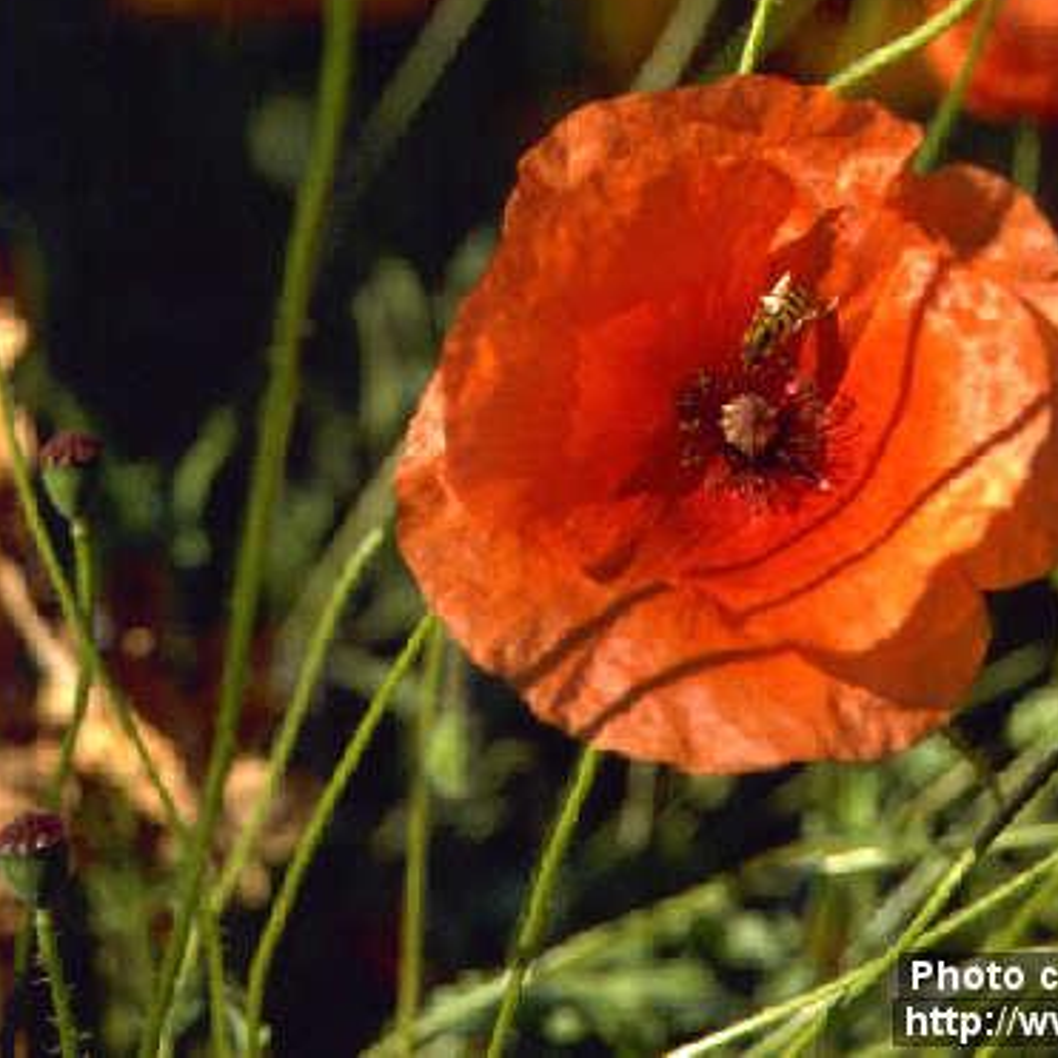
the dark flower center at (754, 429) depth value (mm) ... 407
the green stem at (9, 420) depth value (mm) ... 376
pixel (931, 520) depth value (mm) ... 359
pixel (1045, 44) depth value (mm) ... 501
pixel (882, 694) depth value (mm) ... 350
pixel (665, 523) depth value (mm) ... 394
